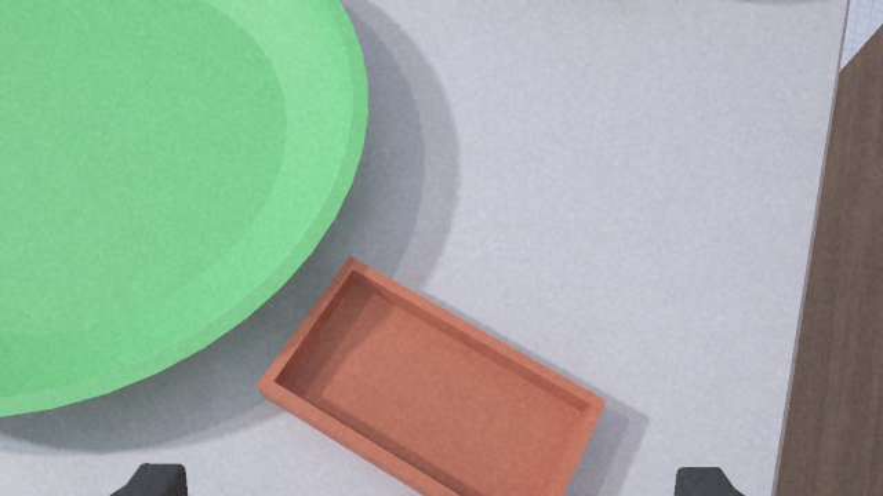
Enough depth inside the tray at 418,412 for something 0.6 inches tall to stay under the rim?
no

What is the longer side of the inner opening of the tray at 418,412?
about 2.6 inches

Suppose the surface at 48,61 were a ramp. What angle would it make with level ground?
about 0°

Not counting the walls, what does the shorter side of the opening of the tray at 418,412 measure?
about 1.3 inches

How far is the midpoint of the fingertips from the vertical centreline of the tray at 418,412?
about 1.0 inches

